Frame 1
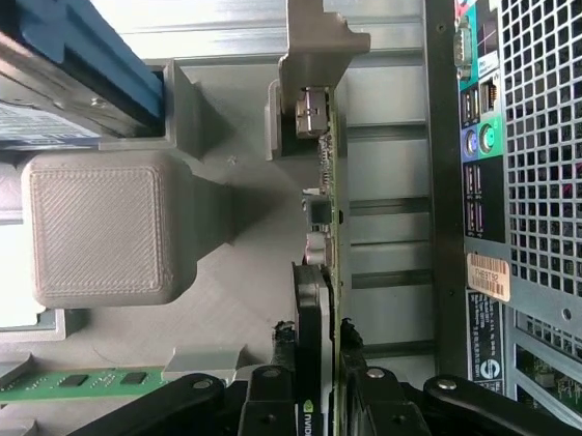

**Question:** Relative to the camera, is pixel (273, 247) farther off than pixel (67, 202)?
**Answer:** Yep.

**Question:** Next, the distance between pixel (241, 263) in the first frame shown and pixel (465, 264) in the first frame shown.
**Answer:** 11.6 centimeters.

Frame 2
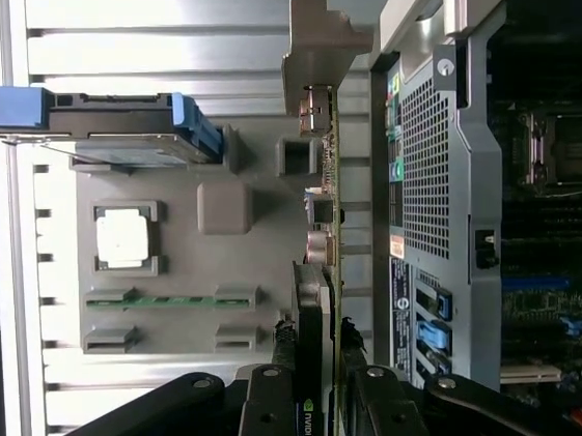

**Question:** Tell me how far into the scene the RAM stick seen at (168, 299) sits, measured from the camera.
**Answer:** 35.5 centimeters.

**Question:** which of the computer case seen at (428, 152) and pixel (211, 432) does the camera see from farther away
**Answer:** The computer case seen at (428, 152).

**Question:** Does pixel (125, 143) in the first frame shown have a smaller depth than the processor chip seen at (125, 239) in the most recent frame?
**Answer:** Yep.

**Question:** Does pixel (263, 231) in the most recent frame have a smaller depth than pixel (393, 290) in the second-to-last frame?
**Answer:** Nope.

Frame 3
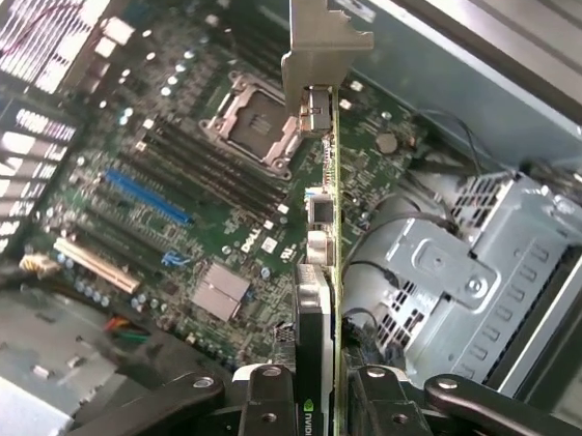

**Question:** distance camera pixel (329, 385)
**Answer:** 12.7 centimeters.

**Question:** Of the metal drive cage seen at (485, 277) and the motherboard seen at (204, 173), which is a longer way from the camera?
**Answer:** The motherboard.

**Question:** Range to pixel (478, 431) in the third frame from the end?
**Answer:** 9.1 centimeters.

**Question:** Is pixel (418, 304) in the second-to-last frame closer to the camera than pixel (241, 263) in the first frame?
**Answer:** Nope.

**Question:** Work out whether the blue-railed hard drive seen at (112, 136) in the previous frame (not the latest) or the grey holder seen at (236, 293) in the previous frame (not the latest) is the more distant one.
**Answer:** The grey holder.

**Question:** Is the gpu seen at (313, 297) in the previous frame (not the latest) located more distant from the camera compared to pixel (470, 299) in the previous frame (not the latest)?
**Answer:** Nope.

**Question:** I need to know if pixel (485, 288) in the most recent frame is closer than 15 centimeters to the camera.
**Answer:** Nope.

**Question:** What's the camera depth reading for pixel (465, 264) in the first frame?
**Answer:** 20.7 centimeters.

